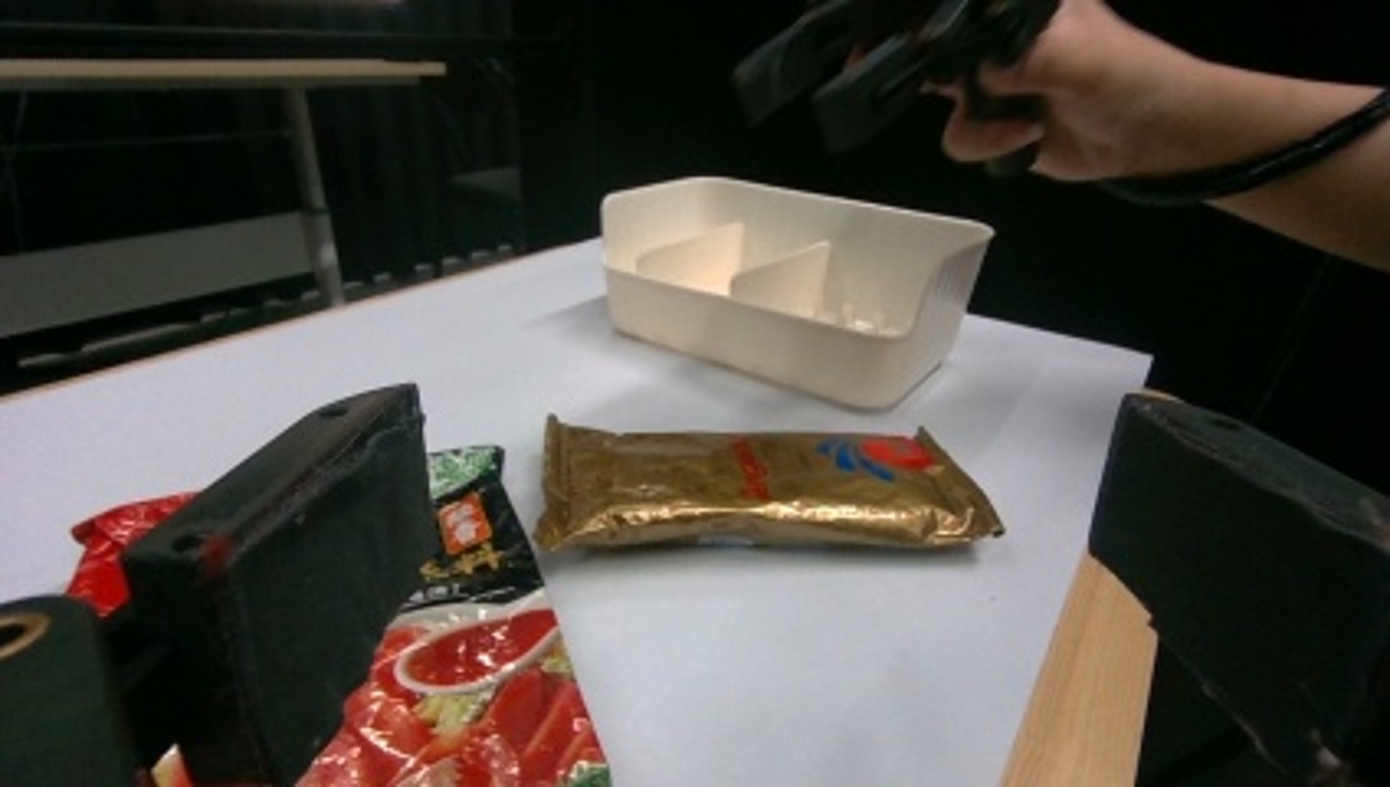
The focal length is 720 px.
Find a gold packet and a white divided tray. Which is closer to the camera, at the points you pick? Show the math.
Gold packet: at (706, 486), depth ≈ 29.9 cm
White divided tray: at (798, 286), depth ≈ 49.9 cm
Depths: 29.9 < 49.9
Answer: gold packet
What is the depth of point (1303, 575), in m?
0.064
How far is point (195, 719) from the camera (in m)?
0.061
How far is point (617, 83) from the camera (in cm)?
145.6
